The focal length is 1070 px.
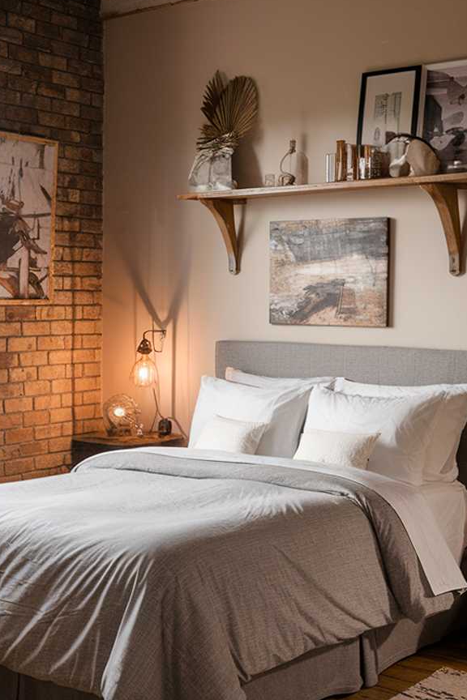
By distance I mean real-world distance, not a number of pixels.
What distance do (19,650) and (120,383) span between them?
274cm

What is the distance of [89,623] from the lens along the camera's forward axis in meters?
3.08

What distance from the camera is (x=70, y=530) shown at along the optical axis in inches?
133

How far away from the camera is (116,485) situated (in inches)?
162

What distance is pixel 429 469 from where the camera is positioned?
4.37 meters

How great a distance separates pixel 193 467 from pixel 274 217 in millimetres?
1571

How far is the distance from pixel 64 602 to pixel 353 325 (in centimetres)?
228

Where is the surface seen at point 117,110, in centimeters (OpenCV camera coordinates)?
(-64, -131, 583)

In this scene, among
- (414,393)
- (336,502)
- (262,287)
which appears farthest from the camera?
(262,287)

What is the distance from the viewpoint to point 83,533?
3328mm

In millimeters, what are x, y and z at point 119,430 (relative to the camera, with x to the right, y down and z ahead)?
(-605, 428, 5683)

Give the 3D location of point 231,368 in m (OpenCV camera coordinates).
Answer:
(-0.01, 0.09, 5.33)

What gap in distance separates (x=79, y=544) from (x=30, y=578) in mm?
185

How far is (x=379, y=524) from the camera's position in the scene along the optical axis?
3794mm

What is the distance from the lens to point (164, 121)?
18.5 ft

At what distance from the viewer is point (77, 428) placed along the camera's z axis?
19.0 feet

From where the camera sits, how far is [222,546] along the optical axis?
324cm

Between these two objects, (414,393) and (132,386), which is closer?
(414,393)

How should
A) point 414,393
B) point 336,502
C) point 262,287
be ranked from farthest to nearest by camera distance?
point 262,287, point 414,393, point 336,502

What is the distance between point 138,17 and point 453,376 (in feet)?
8.66

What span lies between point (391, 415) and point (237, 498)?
2.88ft

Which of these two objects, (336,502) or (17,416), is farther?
(17,416)

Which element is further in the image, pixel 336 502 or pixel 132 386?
pixel 132 386
